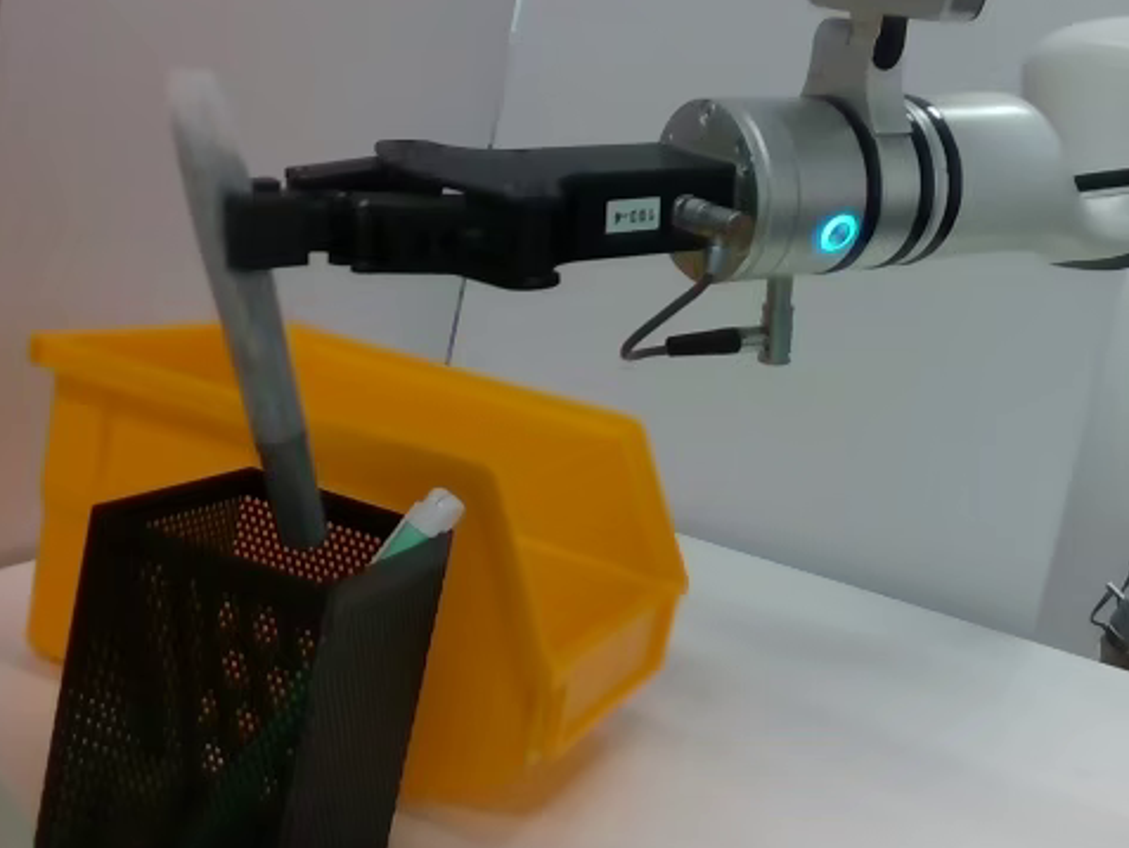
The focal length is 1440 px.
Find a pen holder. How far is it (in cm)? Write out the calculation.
Position in the image: (244, 671)
Endpoints: (63, 669), (408, 732)
Size in pixels = sqrt((408 - 63)**2 + (732 - 669)**2) = 351 px
Real size ~ 9.5 cm
Distance = focal length * real size / size in pixels = 1440 * 9.5 / 351 = 39.0 cm
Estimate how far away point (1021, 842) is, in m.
0.557
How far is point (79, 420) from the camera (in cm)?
50.9
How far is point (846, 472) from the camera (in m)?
0.880
